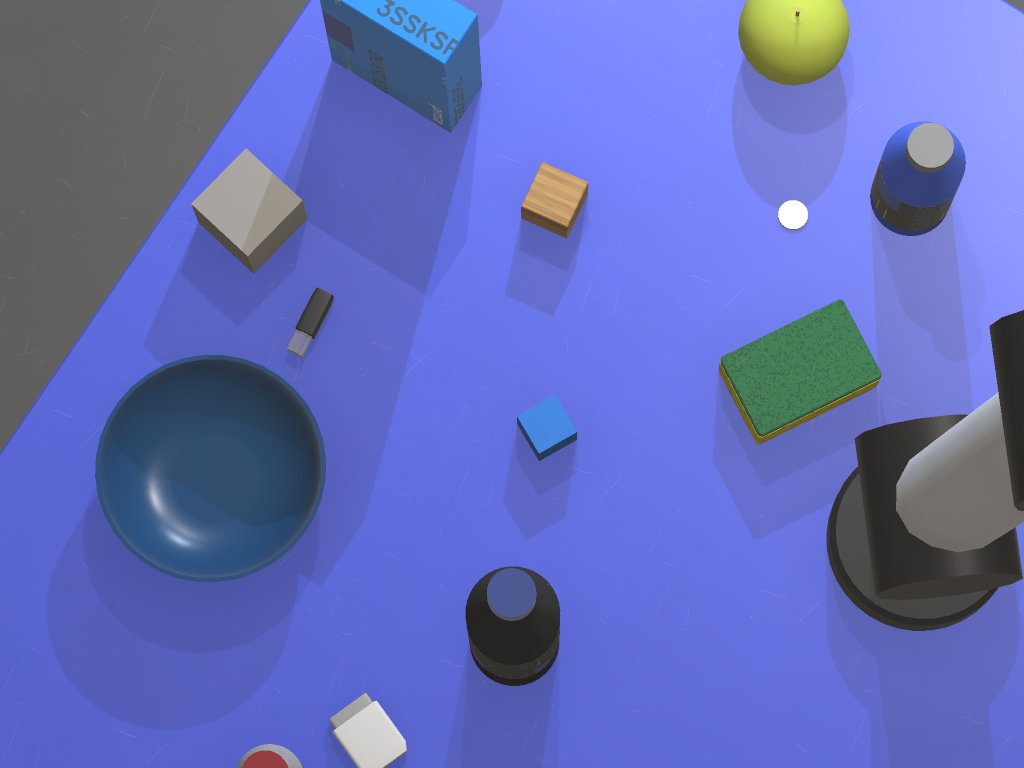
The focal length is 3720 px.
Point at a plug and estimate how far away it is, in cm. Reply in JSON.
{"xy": [368, 734], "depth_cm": 246.0}
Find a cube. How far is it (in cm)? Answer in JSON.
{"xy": [249, 211], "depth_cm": 248.7}
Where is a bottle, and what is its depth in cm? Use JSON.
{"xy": [513, 625], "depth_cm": 228.9}
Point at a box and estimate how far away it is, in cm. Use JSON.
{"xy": [410, 51], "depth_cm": 240.7}
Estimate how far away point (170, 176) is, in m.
3.500
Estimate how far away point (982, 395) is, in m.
2.512
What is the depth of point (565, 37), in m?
2.564
